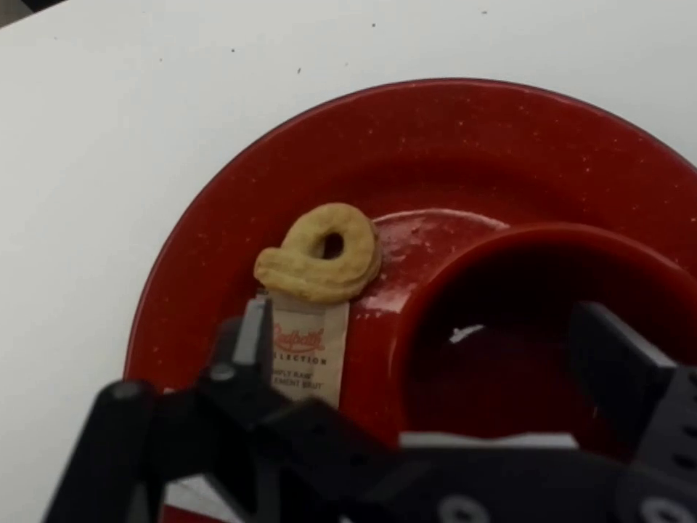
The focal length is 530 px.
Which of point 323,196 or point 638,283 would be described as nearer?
point 638,283

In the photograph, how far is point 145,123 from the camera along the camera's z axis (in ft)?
0.866

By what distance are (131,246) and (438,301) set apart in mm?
160

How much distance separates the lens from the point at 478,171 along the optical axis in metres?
0.225

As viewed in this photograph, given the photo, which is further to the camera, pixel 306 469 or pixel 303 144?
pixel 303 144

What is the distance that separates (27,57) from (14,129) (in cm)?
4.2

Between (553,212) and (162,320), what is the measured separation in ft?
0.551

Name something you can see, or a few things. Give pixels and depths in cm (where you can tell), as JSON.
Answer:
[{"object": "ring-shaped biscuit", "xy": [315, 269]}, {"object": "plate", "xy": [490, 119], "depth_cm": 22.1}, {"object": "paper packet", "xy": [312, 344], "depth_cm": 22.4}, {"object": "white counter", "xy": [33, 216], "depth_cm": 26.2}]

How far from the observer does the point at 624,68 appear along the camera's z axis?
0.241m

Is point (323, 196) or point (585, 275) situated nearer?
point (585, 275)

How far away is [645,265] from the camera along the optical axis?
0.462ft

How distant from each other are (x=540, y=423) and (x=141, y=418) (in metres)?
0.161

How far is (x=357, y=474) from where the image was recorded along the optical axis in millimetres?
82

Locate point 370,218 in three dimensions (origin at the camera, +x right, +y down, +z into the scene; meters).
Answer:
(0.009, -0.019, 0.233)

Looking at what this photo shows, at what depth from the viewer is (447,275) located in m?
0.151

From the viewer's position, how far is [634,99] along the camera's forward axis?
238 millimetres

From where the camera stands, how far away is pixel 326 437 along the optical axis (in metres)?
0.089

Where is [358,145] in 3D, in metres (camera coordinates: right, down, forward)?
(0.004, -0.050, 0.228)
